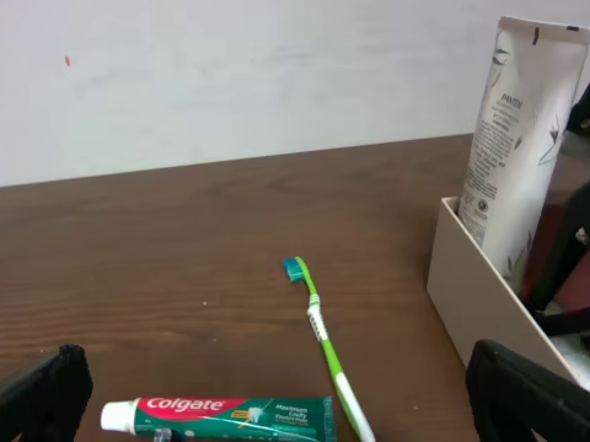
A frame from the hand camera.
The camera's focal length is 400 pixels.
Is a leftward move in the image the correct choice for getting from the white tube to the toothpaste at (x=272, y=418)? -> Yes
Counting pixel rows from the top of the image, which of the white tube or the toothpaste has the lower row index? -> The white tube
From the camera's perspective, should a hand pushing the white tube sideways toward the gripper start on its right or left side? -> Right
